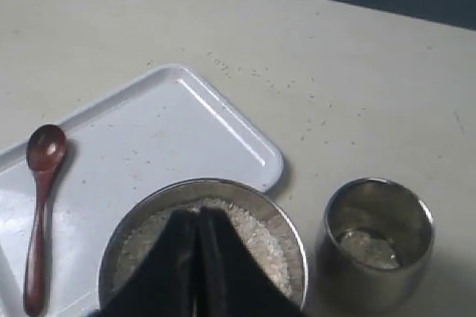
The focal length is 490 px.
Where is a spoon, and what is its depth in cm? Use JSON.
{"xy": [47, 142], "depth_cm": 47.7}
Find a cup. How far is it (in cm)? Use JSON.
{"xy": [376, 238], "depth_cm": 37.3}
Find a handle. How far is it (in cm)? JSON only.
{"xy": [34, 298], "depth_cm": 38.7}
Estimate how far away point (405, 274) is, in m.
0.310
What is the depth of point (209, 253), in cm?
9.3
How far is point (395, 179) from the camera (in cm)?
43.0
